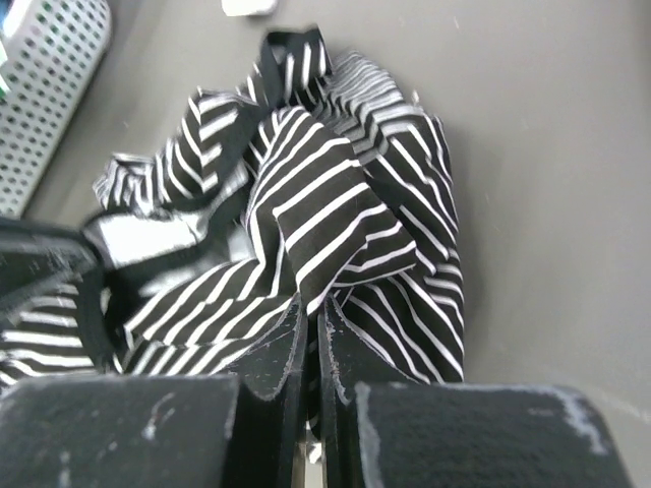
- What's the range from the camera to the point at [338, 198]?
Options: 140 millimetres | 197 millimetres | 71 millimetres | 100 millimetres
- 140 millimetres
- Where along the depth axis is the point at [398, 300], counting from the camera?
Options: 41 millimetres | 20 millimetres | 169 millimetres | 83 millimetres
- 169 millimetres
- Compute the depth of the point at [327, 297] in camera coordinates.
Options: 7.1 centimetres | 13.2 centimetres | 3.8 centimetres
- 13.2 centimetres
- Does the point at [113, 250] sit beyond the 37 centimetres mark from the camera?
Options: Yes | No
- No
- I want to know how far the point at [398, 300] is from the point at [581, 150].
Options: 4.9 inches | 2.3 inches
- 4.9 inches
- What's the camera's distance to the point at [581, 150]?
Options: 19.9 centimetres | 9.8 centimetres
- 19.9 centimetres
